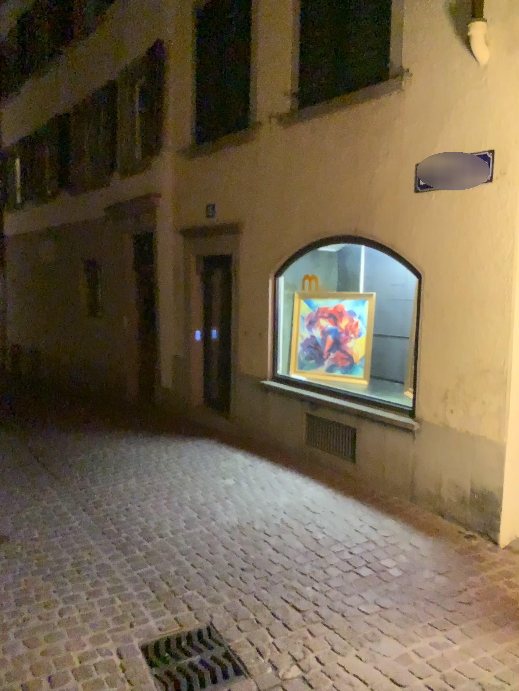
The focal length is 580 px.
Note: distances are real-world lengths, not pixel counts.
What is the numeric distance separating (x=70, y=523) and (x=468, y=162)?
3787 mm

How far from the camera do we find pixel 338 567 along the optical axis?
3531 mm

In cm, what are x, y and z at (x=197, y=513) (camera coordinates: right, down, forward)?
(-46, 132, 437)

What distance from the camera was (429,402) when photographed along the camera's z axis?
4375 millimetres

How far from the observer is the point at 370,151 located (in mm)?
4750

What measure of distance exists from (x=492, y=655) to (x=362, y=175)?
3559 millimetres

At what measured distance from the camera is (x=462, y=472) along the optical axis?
412 centimetres

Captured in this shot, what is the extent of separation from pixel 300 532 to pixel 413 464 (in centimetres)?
109

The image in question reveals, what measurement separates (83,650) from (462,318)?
3.09 metres

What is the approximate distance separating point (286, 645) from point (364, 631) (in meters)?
0.40

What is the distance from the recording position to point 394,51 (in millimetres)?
4535

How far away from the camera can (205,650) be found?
9.12 feet

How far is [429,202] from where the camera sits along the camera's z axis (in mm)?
4270

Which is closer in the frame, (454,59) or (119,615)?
(119,615)

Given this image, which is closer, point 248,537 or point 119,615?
point 119,615

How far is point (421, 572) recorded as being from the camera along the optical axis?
345cm

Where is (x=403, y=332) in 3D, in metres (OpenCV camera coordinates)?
(1.21, -0.05, 4.85)

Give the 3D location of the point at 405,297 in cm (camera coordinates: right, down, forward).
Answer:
(122, -34, 482)

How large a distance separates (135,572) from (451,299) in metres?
2.80

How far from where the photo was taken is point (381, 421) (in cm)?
480
